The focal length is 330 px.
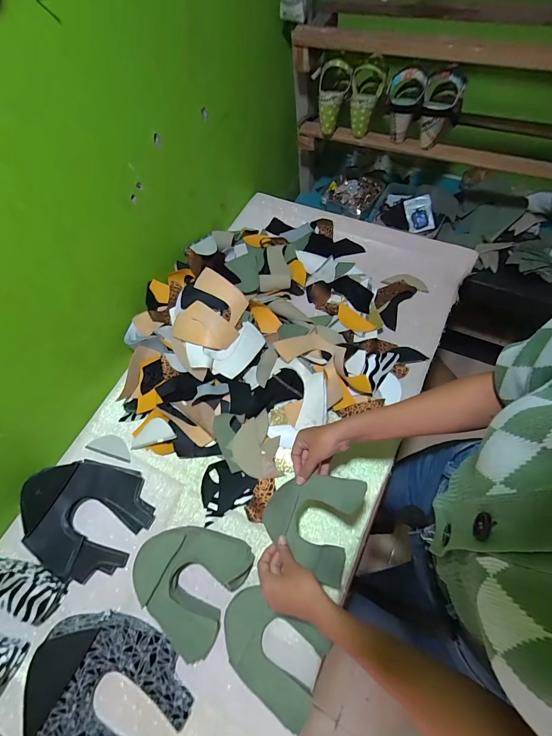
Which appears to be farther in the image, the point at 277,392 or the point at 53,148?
the point at 277,392

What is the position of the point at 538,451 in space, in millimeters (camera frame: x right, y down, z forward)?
(187, 60, 234)

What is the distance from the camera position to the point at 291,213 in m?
0.897

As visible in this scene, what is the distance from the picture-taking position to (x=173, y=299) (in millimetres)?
721

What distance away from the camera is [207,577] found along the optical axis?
55.4 centimetres

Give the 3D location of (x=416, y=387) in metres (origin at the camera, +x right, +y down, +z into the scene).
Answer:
(0.289, 0.039, 0.674)

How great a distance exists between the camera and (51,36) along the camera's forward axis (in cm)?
39.8

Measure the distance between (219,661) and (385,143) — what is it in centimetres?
111.1

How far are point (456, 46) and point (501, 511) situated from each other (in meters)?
0.799

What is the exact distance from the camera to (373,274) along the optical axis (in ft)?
2.593

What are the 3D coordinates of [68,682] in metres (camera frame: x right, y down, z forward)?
(-0.303, 0.459, 0.480)

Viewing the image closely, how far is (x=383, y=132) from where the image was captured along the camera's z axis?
82.3 cm

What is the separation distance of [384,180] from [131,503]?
116.2cm

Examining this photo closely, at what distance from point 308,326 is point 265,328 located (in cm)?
9.7

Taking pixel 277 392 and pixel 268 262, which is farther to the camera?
pixel 268 262

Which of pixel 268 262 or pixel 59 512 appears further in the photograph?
pixel 268 262

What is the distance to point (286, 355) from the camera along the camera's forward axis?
69.2 centimetres

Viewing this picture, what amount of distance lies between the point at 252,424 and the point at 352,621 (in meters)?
0.357

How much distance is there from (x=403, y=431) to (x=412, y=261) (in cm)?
49.8

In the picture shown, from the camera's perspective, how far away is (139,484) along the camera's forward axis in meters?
0.631

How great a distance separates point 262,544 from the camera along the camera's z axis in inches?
22.59

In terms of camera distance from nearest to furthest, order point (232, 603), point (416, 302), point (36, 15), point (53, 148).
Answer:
point (36, 15) → point (53, 148) → point (232, 603) → point (416, 302)

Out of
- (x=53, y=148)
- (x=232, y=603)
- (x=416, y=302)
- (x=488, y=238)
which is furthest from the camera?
(x=488, y=238)
